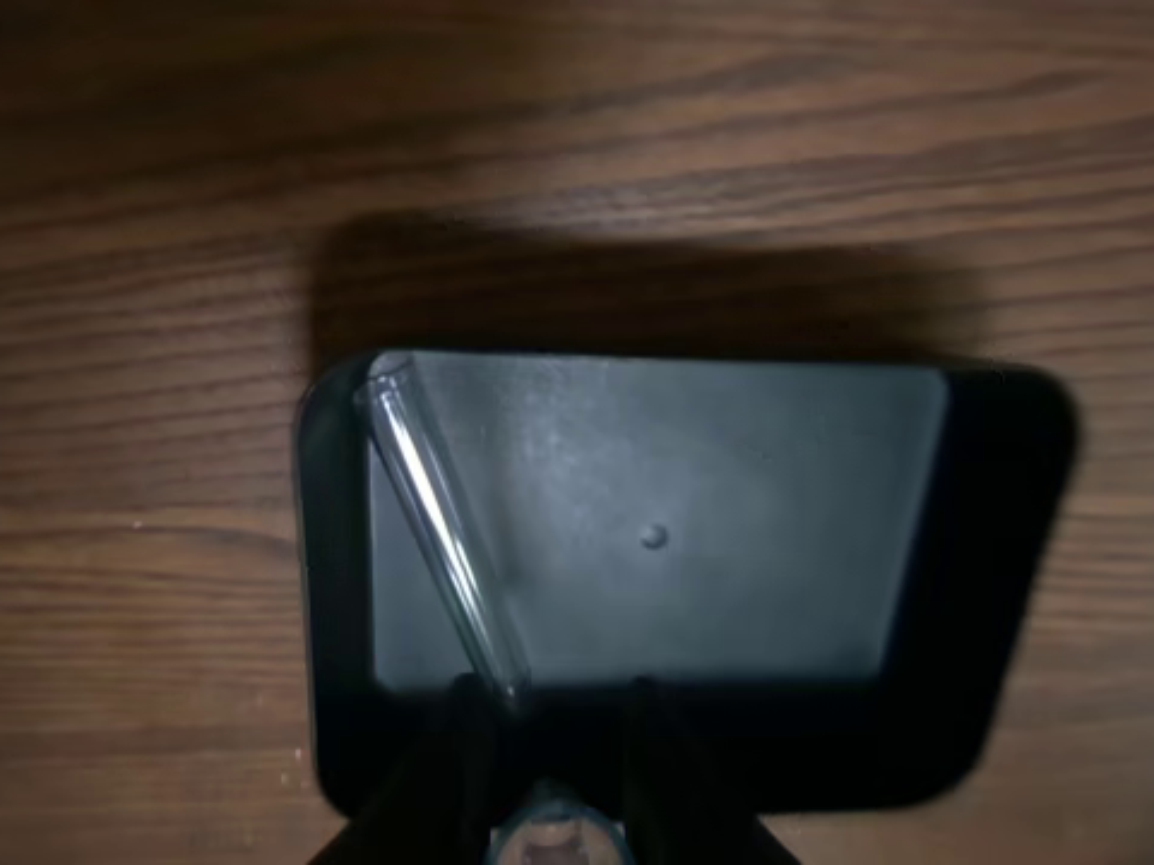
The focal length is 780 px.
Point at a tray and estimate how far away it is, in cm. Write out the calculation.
Pixel: (994, 599)
Edges: (304, 580), (1032, 580)
Apparent size = 1032 − 304 = 728 px
Real size ≈ 18.2 cm
Distance = focal length × real size / apparent size = 780 × 18.2 / 728 = 19.5 cm
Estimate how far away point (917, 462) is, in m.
0.23
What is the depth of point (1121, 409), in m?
0.23
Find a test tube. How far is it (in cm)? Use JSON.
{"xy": [441, 534], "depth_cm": 21.1}
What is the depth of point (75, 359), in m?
0.19
